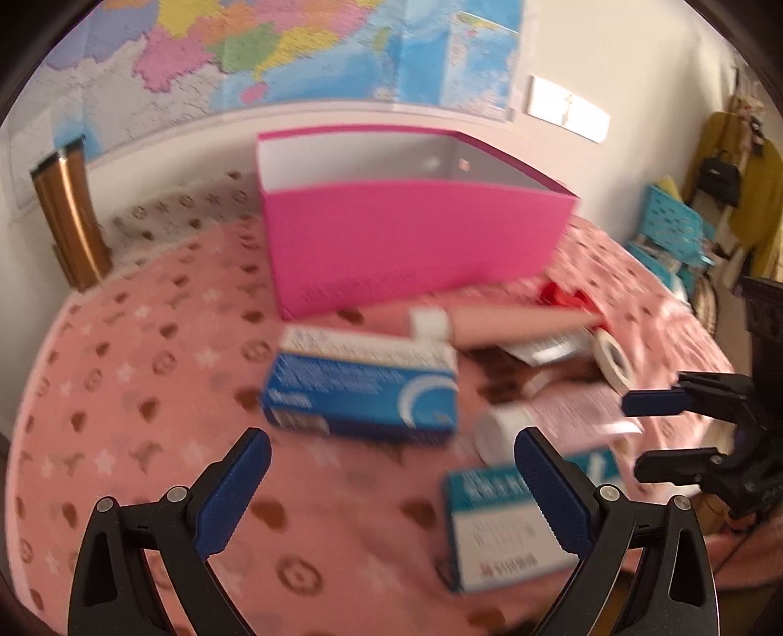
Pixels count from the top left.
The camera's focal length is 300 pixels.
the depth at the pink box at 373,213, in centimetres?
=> 18.1 cm
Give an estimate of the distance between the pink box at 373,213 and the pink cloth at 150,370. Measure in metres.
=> 0.202 m
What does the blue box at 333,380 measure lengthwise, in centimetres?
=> 10.5 cm
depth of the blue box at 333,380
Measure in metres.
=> 0.162 m
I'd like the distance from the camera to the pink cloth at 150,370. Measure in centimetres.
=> 17.5 cm
